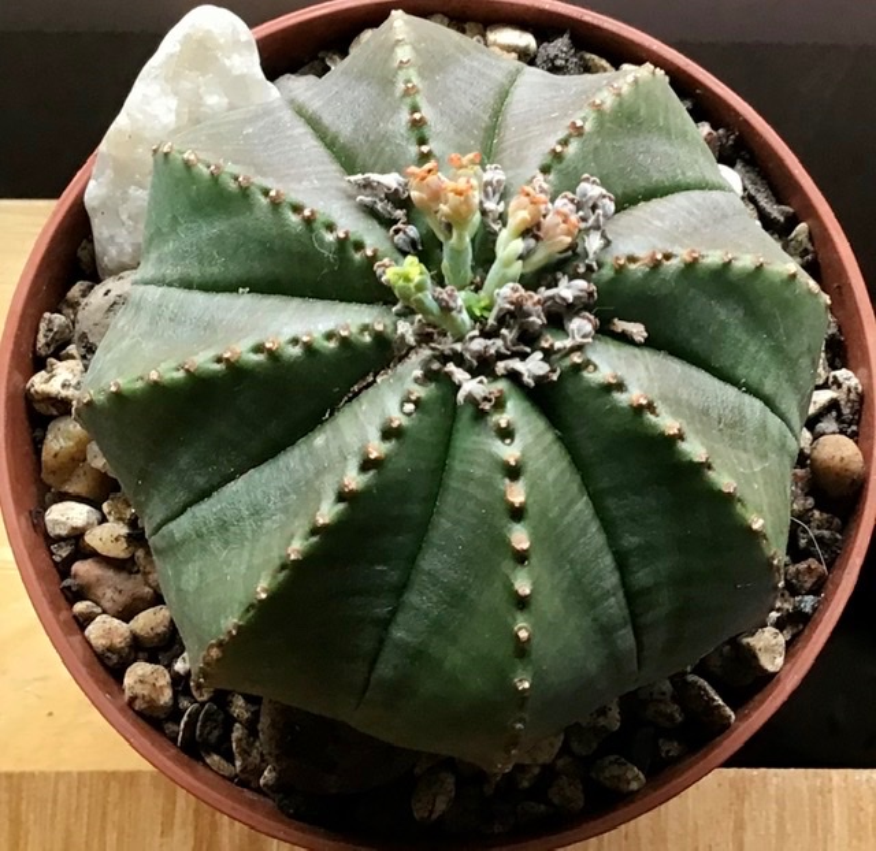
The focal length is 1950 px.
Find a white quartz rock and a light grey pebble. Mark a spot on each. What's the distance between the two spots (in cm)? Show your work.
White quartz rock: at (162, 112), depth ≈ 25.4 cm
Light grey pebble: at (100, 312), depth ≈ 25.8 cm
Difference in the image plane ≈ 2.7 cm
Depth difference = 25.8 − 25.4 = 0.4 cm
Total distance = √(difference in the image plane² + depth difference²) = √(2.7² + 0.4²) = 2.7 cm
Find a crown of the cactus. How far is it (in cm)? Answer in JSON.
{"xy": [381, 441], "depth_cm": 19.4}
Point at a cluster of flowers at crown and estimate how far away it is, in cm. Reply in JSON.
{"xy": [492, 287], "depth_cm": 19.7}
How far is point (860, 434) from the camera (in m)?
0.26
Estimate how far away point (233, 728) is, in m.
0.25
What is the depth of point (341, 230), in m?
0.20
